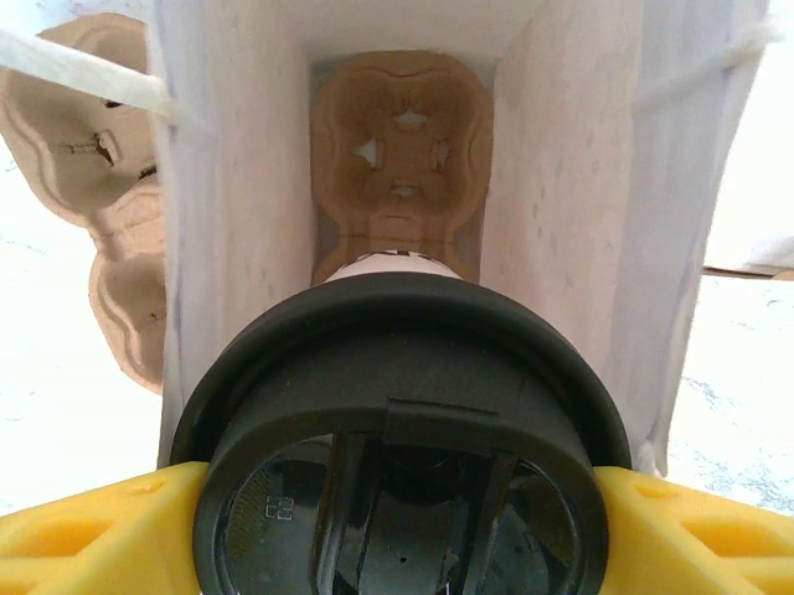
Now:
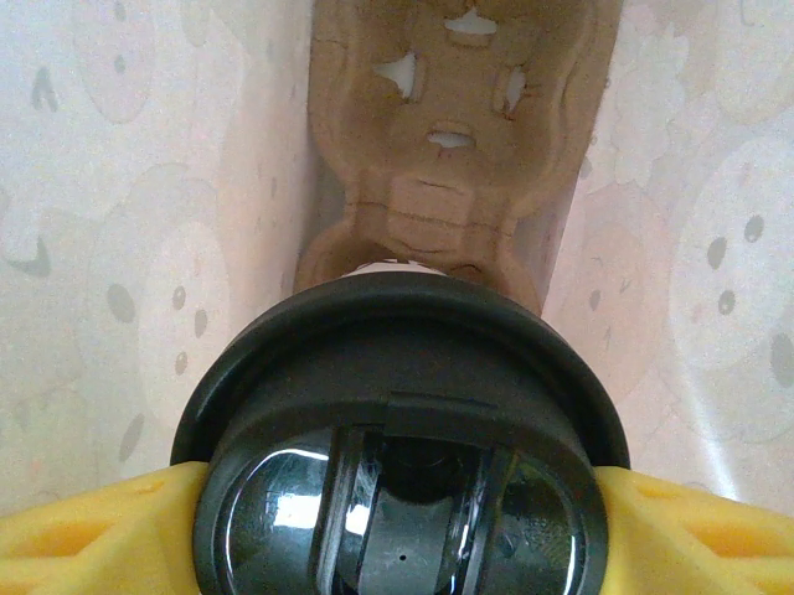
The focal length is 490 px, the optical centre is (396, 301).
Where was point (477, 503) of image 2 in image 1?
moved
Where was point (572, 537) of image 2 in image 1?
moved
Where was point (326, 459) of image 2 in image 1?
moved
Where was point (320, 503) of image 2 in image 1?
moved
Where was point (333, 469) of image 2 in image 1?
moved
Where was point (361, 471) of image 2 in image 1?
moved
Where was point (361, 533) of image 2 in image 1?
moved
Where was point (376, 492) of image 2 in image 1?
moved
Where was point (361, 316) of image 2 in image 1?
moved
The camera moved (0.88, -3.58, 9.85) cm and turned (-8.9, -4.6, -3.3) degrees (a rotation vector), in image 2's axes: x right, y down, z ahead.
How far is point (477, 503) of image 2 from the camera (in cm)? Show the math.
Same point in image 1: it moved, so can't triangulate
Estimated depth ≈ 7.5 cm
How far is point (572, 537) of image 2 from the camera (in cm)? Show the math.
Same point in image 1: it moved, so can't triangulate
Estimated depth ≈ 7.7 cm
